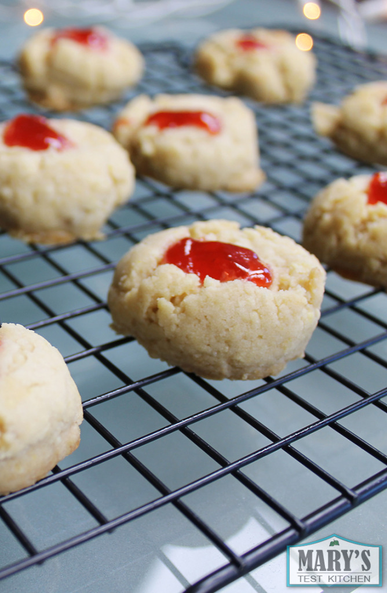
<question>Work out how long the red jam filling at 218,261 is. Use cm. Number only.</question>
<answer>2.3</answer>
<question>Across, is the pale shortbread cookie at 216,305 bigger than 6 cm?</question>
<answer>nope</answer>
